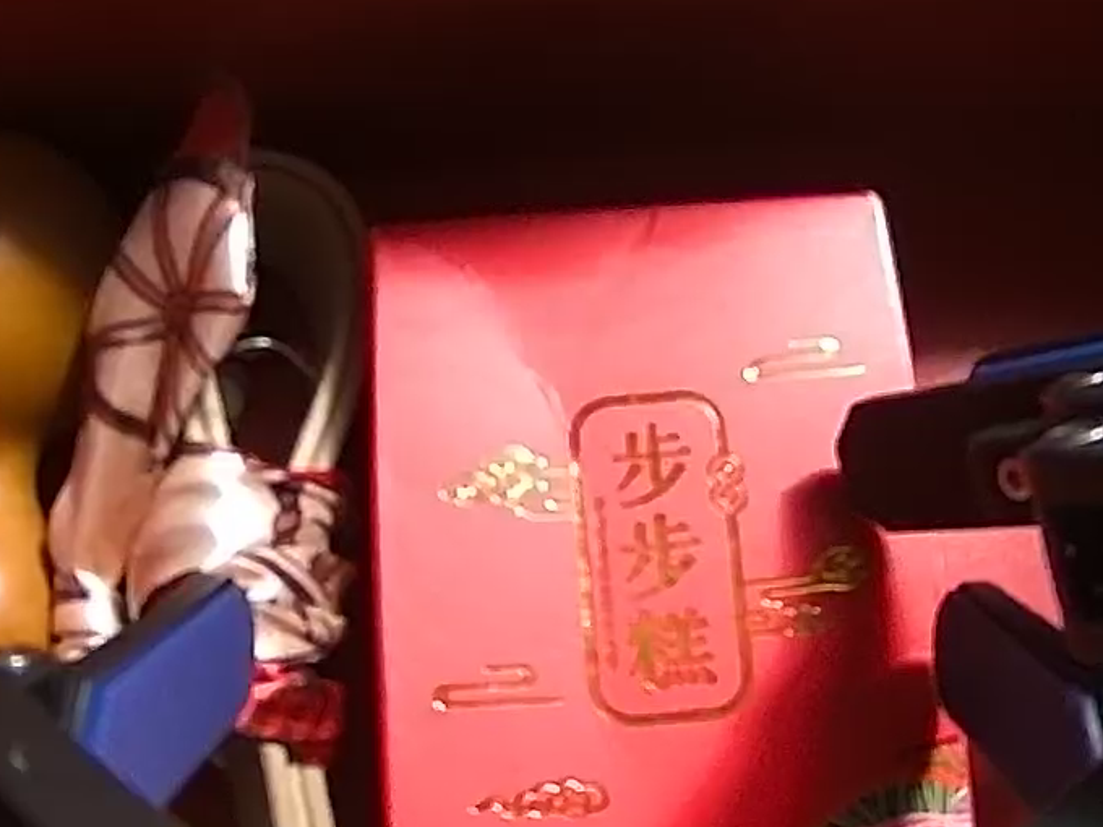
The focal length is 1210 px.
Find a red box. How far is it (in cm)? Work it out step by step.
Location: (657, 668)
Opposite edges: (376, 582), (883, 552)
Apparent span = √((883 - 376)² + (582 - 552)²) = 508 px
Actual span ≈ 7.1 cm
Distance from the camera = focal length · actual span / apparent span = 1210 · 7.1 / 508 = 16.9 cm
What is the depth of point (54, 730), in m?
0.085
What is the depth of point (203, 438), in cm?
16.3
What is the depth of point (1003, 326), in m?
0.230
